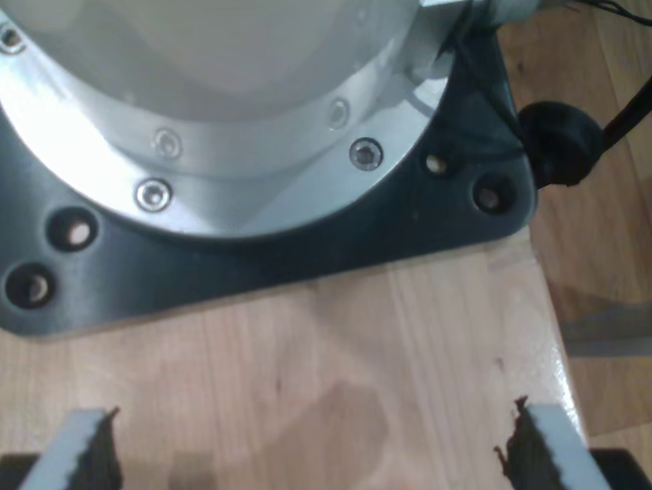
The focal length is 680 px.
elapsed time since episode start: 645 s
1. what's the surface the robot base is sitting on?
light wooden tabletop
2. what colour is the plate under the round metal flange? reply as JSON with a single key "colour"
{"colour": "black"}
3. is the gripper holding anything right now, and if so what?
nothing, it's empty
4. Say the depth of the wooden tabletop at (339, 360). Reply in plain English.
From the lens, the wooden tabletop at (339, 360) is about 18.2 centimetres away.
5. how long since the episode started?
645 s
